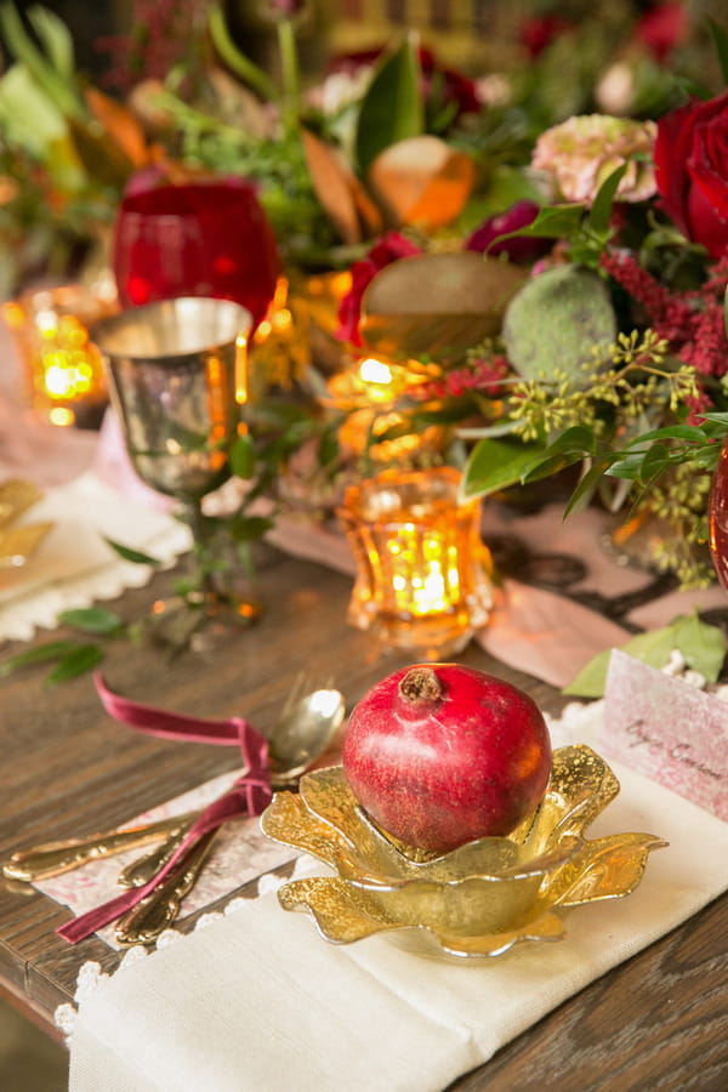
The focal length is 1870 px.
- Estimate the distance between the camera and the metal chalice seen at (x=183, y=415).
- 89.8 cm
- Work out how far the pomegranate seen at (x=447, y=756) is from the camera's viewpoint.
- 67.3 cm
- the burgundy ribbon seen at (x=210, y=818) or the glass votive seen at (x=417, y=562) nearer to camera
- the burgundy ribbon
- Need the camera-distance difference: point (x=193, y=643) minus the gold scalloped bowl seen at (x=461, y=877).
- 26.7 cm
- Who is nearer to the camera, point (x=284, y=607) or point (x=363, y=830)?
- point (x=363, y=830)
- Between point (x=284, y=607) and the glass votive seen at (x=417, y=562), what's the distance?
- 10.6 cm
